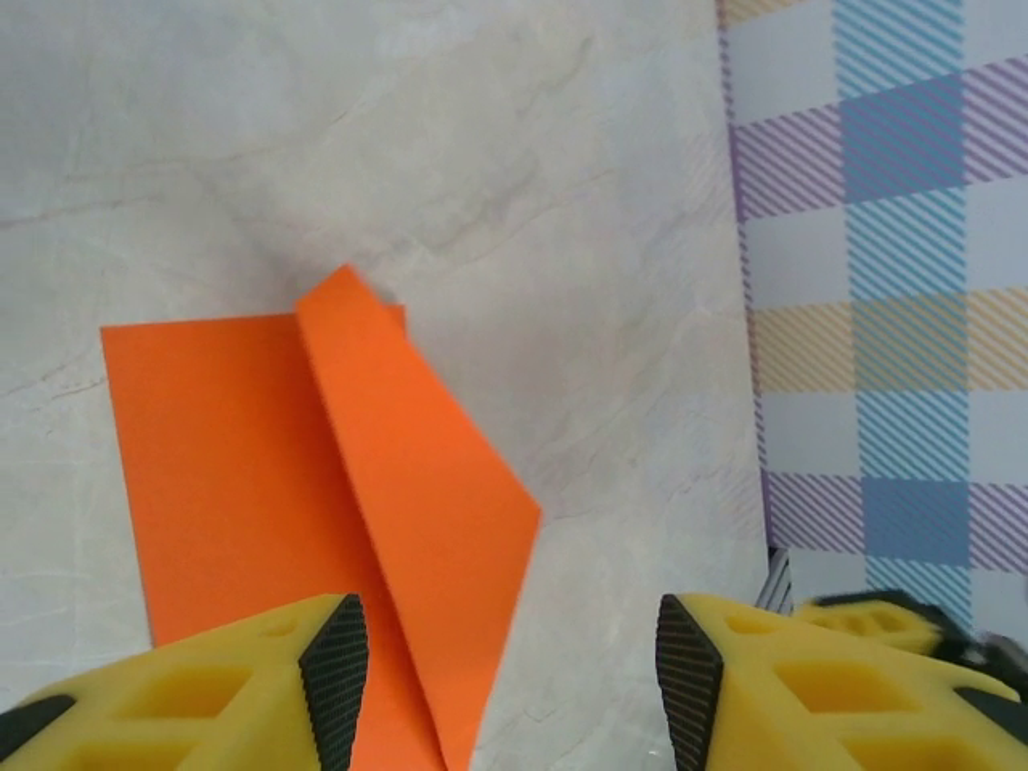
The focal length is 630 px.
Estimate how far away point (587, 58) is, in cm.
33.0
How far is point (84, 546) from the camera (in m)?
0.140
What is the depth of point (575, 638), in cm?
31.5
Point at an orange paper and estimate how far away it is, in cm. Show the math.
Pixel: (236, 410)
Endpoints: (142, 565), (528, 496)
Size in the image = sqrt((528 - 142)**2 + (565 - 496)**2) = 392 px
Physical size ~ 10.3 cm
Depth = focal length * physical size / size in the image = 630 * 10.3 / 392 = 16.6 cm
